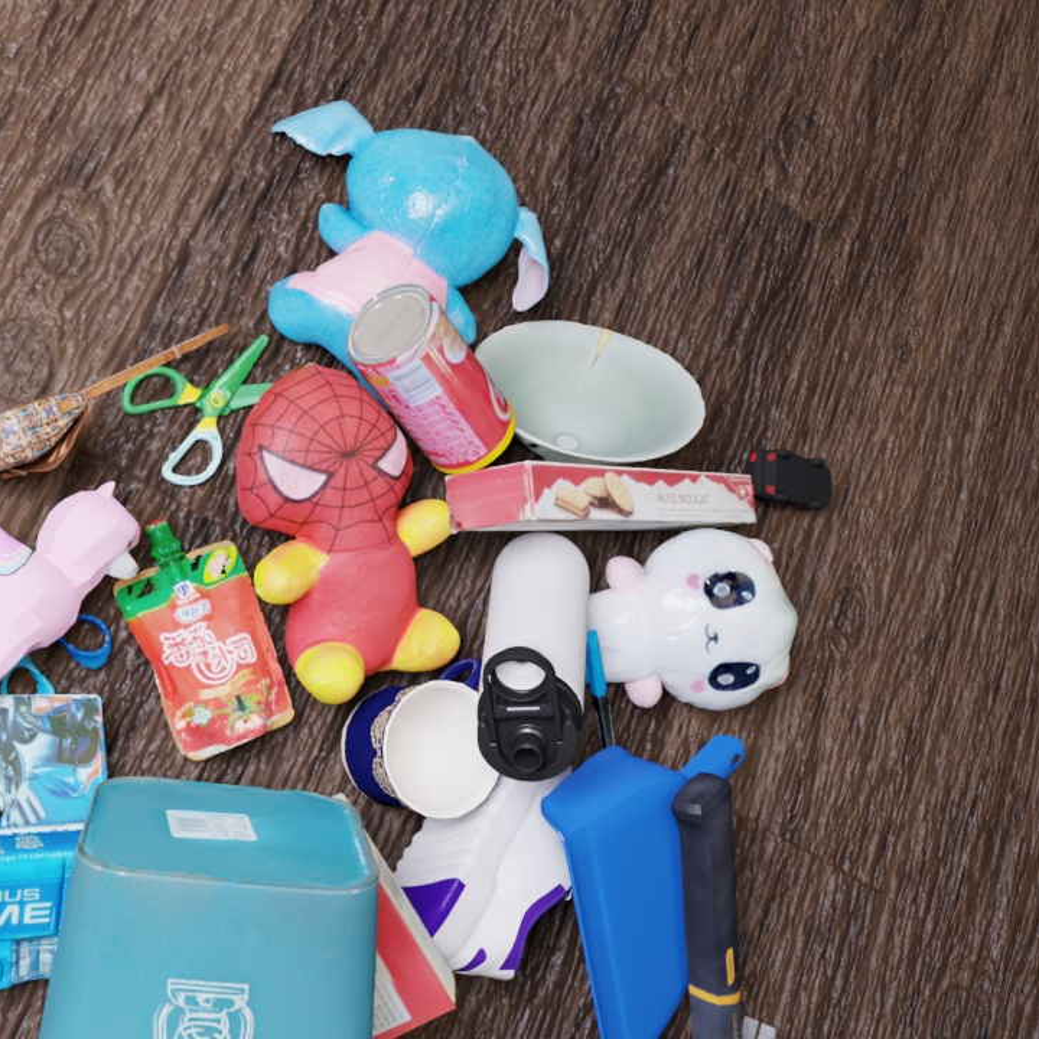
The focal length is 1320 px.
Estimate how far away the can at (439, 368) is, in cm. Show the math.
Opposite edges: (370, 300), (488, 465)
Physical size across the line of sight ≈ 13.3 cm
Apparent size = √((488 - 370)² + (465 - 300)²) = 203 px
Distance = focal length × physical size / apparent size = 1320 × 13.3 / 203 = 86.5 cm
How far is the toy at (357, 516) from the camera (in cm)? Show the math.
Opposite edges: (301, 366), (412, 672)
Physical size across the line of sight ≈ 21.4 cm
Apparent size = √((412 - 301)² + (672 - 366)²) = 326 px
Distance = focal length × physical size / apparent size = 1320 × 21.4 / 326 = 86.7 cm
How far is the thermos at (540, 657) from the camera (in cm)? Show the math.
Opposite edges: (545, 533), (523, 781)
Physical size across the line of sight ≈ 16.1 cm
Apparent size = √((545 - 523)² + (781 - 533)²) = 249 px
Distance = focal length × physical size / apparent size = 1320 × 16.1 / 249 = 85.3 cm
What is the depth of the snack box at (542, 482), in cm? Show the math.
Opposite edges: (446, 495), (756, 497)
Physical size across the line of sight ≈ 21.8 cm
Apparent size = √((756 - 446)² + (497 - 495)²) = 310 px
Distance = focal length × physical size / apparent size = 1320 × 21.8 / 310 = 92.8 cm
